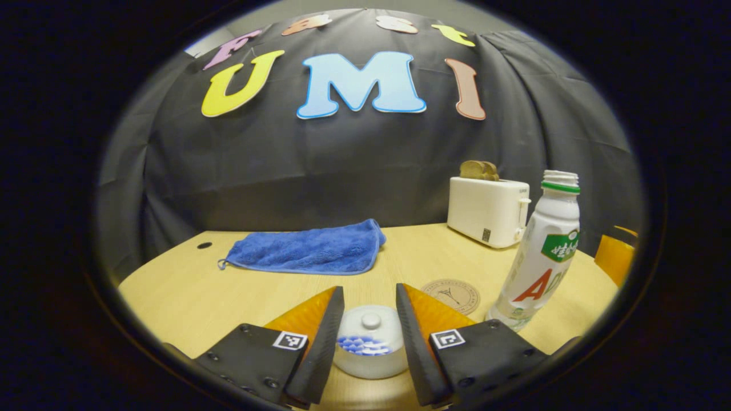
<question>Depth estimate for the blue cloth at (308, 248), please.</question>
<answer>approximately 36.9 centimeters</answer>
<question>Could you estimate how far pixel (302, 118) is from the camera?</question>
<answer>approximately 47.4 centimeters</answer>
<question>how far between pixel (428, 91) and the round brown coaster at (451, 295)</question>
<answer>approximately 64.8 centimeters</answer>
<question>Which is further into the scene, the round brown coaster at (451, 295) or the white toaster at (488, 211)?</question>
<answer>the white toaster</answer>
<question>depth of the white teapot at (371, 344)</question>
<answer>approximately 7.6 centimeters</answer>
<question>Is it pixel (281, 277) or pixel (476, 129) that's farther from the camera?</question>
<answer>pixel (476, 129)</answer>
<question>Estimate, in the real 3D scene, the distance from the blue cloth at (308, 248) to pixel (302, 118).</question>
<answer>approximately 43.5 centimeters</answer>
<question>So how far away from us is pixel (398, 150) in this picture?</question>
<answer>approximately 50.9 centimeters</answer>
